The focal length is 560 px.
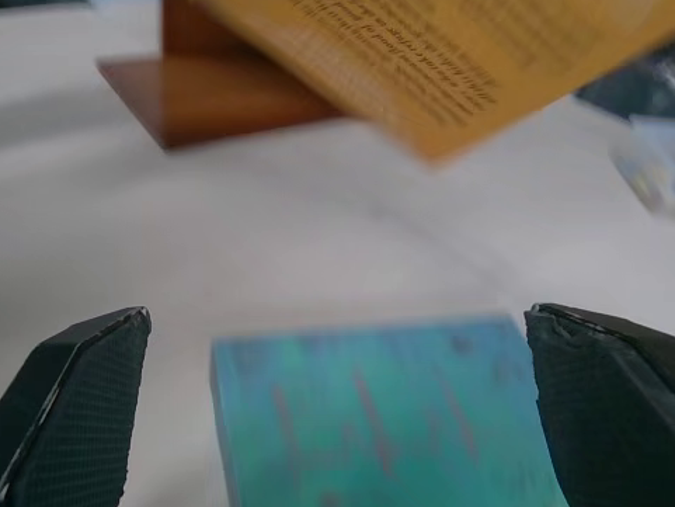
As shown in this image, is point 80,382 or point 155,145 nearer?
point 80,382

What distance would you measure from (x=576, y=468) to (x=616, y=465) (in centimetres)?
1.2

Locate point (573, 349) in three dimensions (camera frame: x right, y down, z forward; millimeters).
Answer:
(36, 15, 88)

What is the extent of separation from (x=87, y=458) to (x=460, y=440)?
0.195 metres

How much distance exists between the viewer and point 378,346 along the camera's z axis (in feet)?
0.892

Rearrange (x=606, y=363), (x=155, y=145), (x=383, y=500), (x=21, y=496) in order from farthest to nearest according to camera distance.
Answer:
(x=155, y=145), (x=383, y=500), (x=606, y=363), (x=21, y=496)

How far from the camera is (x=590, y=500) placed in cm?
8.2

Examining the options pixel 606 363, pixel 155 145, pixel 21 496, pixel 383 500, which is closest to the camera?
pixel 21 496

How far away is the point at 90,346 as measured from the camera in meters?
0.075

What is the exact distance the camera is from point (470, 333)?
293mm

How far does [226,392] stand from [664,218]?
17.96 inches

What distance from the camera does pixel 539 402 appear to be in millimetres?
102

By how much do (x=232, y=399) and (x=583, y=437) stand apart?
0.171 m

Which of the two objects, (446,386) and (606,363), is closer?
(606,363)

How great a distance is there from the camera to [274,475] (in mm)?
207

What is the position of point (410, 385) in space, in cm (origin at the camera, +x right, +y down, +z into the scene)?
(3.3, 6.1, 25.7)

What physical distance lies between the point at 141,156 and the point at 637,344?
0.402 m

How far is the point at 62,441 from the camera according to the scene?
63mm

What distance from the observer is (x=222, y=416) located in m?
0.225

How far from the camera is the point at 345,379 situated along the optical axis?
0.252 metres

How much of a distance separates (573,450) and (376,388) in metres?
0.168

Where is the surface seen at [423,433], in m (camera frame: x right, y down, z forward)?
(0.036, 0.077, 0.237)

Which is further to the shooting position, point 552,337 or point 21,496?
point 552,337
